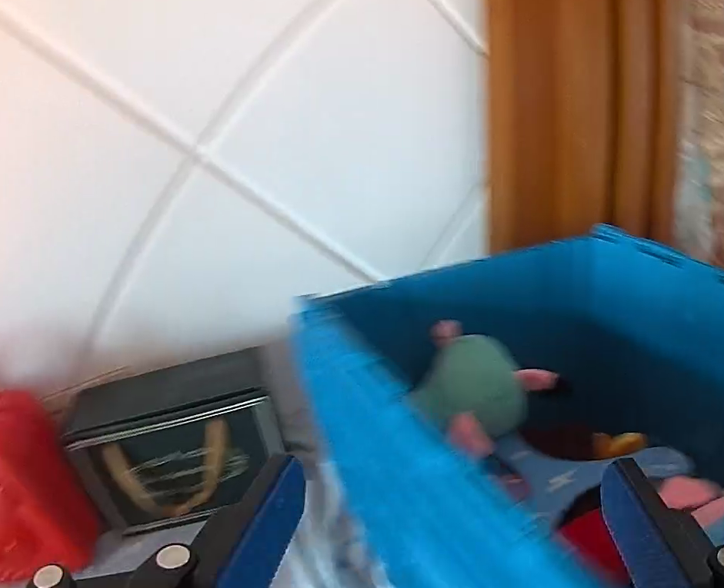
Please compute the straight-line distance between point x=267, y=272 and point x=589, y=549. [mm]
Roughly 556mm.
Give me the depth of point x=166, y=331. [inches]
The camera is 25.2in from point x=166, y=331.
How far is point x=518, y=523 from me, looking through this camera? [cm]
Close to 17.3cm.
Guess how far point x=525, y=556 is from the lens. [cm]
The camera is 16.2cm from point x=525, y=556.
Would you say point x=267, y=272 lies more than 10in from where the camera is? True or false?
true
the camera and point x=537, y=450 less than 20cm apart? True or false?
false
